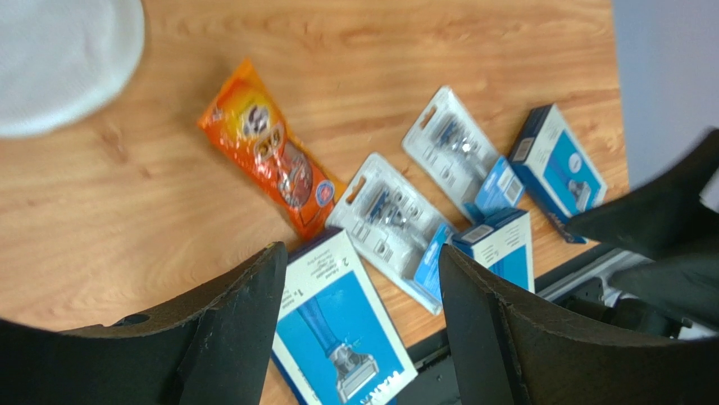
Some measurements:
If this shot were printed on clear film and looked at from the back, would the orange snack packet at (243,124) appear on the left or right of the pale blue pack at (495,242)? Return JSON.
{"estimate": "right"}
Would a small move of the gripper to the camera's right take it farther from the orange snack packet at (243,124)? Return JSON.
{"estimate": "yes"}
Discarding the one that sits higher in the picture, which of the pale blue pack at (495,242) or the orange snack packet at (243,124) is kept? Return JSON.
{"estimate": "the pale blue pack"}
